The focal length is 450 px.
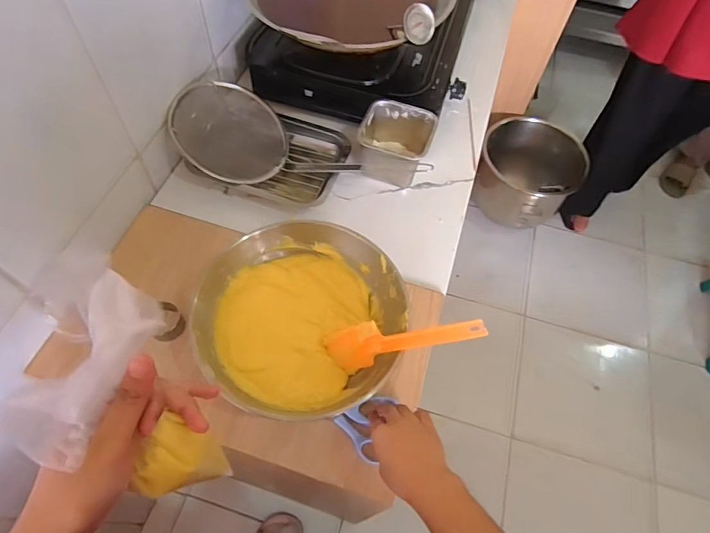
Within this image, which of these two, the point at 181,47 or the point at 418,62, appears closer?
the point at 181,47

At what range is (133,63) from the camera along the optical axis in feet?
1.981

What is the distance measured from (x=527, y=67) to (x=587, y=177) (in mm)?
395

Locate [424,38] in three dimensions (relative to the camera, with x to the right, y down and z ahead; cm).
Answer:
(10.2, -33.8, 66.3)

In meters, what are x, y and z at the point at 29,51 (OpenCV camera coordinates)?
(-0.331, -0.219, 0.454)

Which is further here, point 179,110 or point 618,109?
point 618,109

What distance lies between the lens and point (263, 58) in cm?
87.5

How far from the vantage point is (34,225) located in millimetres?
531

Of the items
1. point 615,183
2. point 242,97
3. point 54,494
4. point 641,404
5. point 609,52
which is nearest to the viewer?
point 54,494

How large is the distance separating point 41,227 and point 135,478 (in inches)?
15.43

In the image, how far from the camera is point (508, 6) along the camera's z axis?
3.705 feet

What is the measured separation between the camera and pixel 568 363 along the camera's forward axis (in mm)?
1350

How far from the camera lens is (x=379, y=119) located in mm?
795

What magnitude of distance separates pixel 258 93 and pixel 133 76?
0.831 feet

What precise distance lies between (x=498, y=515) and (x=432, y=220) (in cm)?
88.1

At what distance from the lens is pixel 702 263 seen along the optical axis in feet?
5.225

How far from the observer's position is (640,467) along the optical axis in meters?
1.188

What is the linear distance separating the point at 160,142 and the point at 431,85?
46.8 centimetres

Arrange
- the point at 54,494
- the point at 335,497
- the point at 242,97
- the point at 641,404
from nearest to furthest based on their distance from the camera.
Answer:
the point at 54,494 < the point at 242,97 < the point at 335,497 < the point at 641,404

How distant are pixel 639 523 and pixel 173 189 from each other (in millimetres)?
1288

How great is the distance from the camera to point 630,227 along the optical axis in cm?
167.8

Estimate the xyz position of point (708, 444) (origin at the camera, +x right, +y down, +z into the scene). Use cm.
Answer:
(101.9, 51.2, 128.9)

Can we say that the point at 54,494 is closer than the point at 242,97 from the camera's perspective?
Yes
